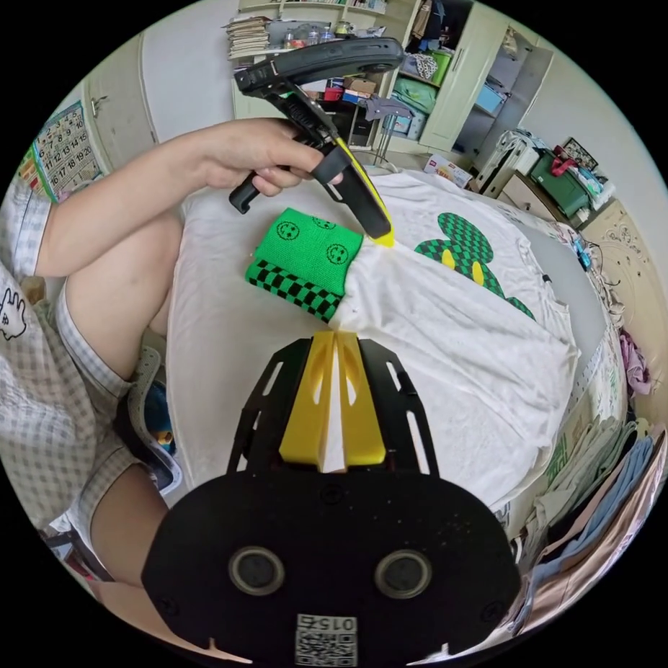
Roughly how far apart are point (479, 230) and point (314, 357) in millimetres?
472

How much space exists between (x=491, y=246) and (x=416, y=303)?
0.292 metres

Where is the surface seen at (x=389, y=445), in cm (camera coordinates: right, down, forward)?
(1.8, 3.7, 6.0)

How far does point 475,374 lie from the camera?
0.209 m

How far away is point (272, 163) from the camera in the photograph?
13.7 cm

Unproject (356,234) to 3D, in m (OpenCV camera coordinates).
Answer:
(0.027, -0.121, 0.231)

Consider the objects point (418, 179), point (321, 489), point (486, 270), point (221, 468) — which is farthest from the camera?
point (418, 179)

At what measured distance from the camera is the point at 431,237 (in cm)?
29.7

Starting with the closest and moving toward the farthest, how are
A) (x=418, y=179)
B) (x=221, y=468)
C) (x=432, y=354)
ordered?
(x=221, y=468)
(x=432, y=354)
(x=418, y=179)

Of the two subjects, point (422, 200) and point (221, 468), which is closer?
point (221, 468)

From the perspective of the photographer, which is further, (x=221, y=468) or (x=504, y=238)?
(x=504, y=238)

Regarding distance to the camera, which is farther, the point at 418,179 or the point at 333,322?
the point at 418,179

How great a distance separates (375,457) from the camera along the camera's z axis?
0.057 metres

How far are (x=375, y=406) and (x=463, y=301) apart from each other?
0.250 m

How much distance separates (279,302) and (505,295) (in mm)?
372

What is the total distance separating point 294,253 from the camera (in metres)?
0.213

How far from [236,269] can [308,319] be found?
0.115 meters

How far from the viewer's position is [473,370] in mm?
211

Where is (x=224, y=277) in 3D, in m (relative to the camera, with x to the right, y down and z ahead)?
(-0.134, -0.069, 0.223)

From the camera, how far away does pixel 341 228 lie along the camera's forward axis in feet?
0.745

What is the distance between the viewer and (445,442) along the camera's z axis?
7.36 inches

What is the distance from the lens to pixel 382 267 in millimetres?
239

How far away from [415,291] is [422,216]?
189 millimetres
